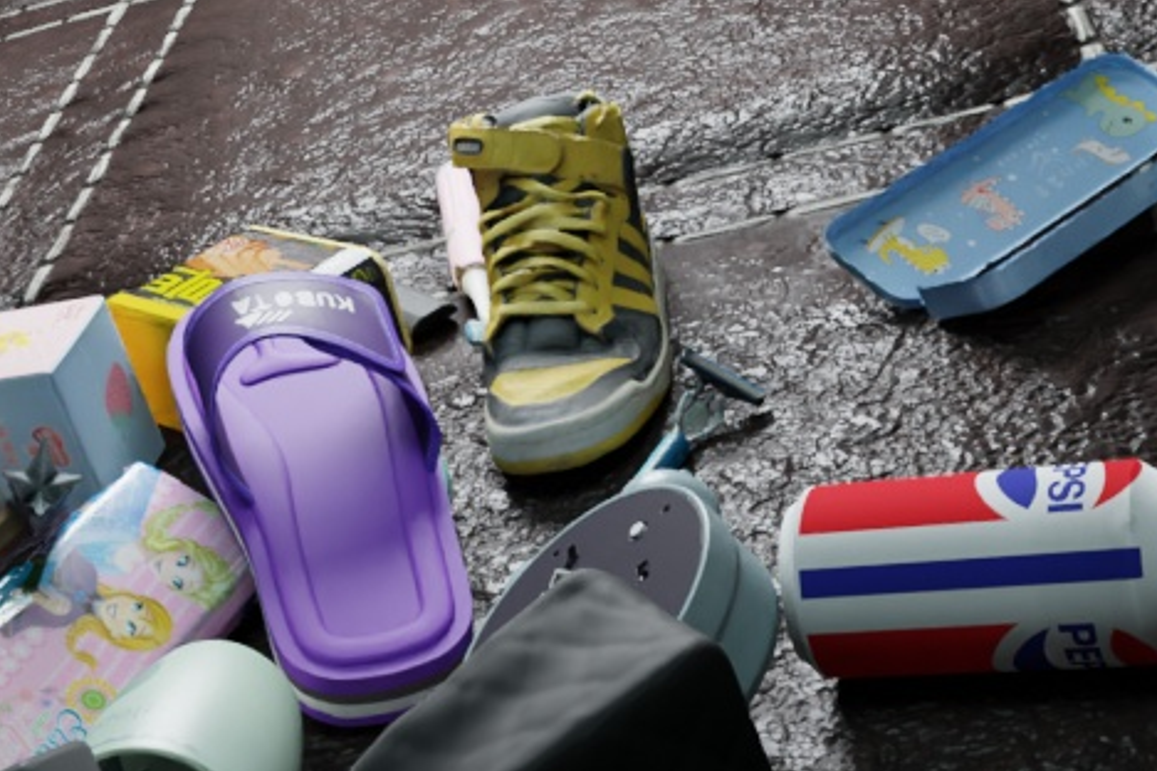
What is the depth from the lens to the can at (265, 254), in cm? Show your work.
Edges: (130, 359), (388, 263)
True size parallel to the image plane ≈ 14.2 cm
Size in pixels = √((388 - 130)² + (359 - 263)²) = 275 px
Focal length ≈ 2270 px
Distance from the camera = focal length · true size / size in pixels = 2270 · 14.2 / 275 = 117.2 cm
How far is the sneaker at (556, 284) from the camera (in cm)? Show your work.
Edges: (520, 103), (595, 461)
True size parallel to the image plane ≈ 17.3 cm
Size in pixels = √((595 - 520)² + (461 - 103)²) = 366 px
Distance from the camera = focal length · true size / size in pixels = 2270 · 17.3 / 366 = 107.3 cm
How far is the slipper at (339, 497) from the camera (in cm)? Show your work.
Edges: (247, 277), (408, 709)
True size parallel to the image plane ≈ 19.5 cm
Size in pixels = √((408 - 247)² + (709 - 277)²) = 461 px
Distance from the camera = focal length · true size / size in pixels = 2270 · 19.5 / 461 = 96.0 cm
